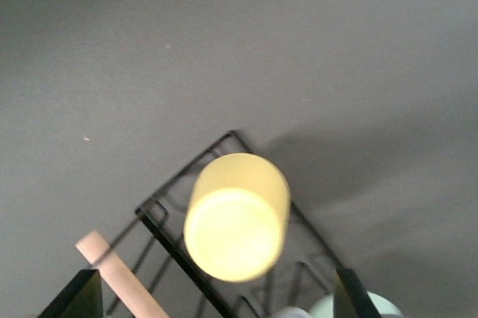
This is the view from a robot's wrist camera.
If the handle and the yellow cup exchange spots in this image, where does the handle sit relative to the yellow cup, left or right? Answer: right
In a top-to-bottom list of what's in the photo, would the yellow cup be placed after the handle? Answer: no
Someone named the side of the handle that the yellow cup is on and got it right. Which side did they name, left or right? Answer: right
